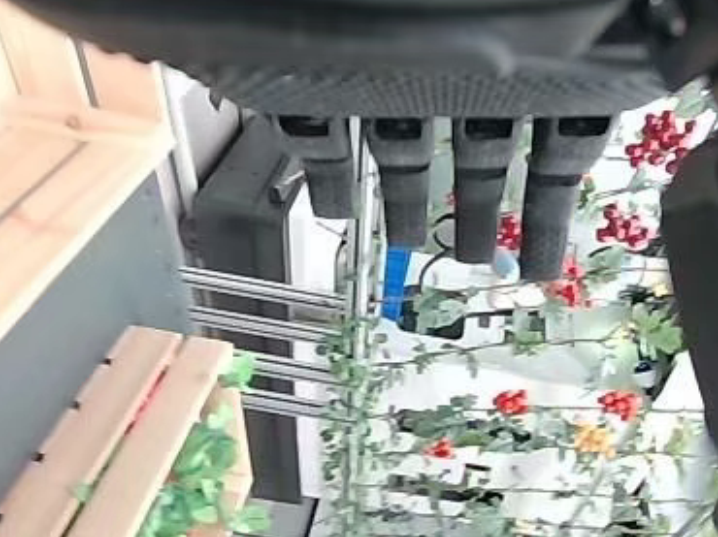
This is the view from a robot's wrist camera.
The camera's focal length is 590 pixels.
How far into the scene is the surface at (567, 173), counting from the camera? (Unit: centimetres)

13.1 cm, roughly.

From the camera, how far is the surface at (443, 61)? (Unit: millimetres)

Roughly 64 mm.

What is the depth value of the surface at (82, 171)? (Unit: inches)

Approximately 20.9 in.

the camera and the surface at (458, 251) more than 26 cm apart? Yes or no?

No.

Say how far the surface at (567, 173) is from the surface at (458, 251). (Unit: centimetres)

They're about 6.1 cm apart.

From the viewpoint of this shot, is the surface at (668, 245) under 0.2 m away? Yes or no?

Yes.

